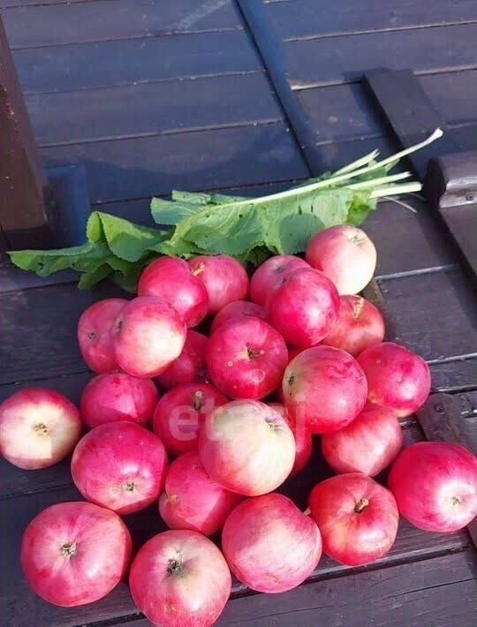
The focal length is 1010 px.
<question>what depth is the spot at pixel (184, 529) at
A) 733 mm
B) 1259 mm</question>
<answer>A)</answer>
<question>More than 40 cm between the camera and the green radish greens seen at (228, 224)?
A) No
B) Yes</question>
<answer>B)</answer>
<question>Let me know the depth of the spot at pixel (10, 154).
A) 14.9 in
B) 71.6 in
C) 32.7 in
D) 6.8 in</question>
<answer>C)</answer>
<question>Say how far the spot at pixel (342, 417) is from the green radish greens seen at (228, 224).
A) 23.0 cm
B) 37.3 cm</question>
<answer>A)</answer>
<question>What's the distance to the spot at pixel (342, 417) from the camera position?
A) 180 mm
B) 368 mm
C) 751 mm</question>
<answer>C)</answer>
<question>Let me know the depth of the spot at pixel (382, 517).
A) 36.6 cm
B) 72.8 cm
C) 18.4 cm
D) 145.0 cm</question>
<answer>B)</answer>
